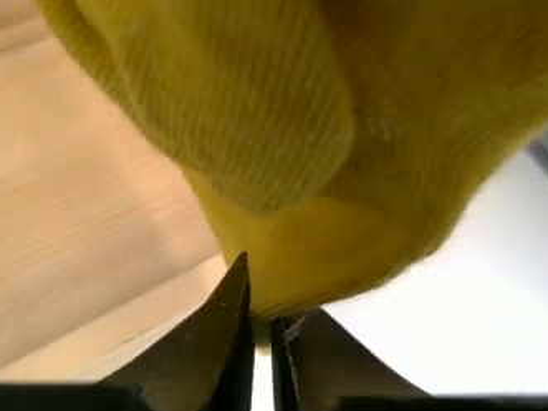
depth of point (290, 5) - 2.9 in
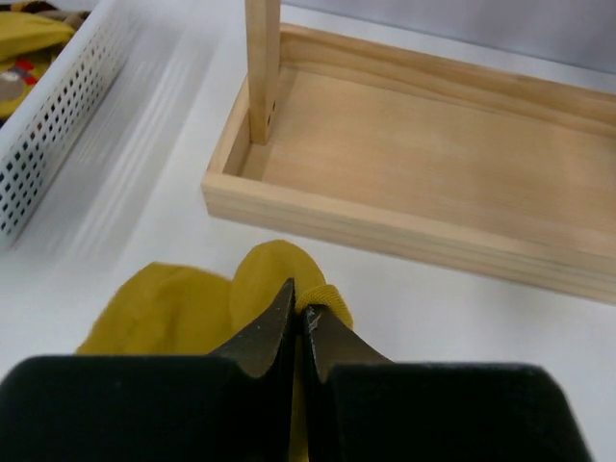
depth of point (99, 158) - 14.8 in
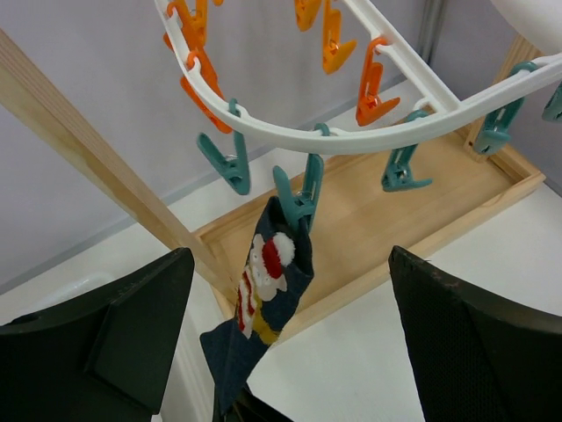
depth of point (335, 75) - 27.7 in
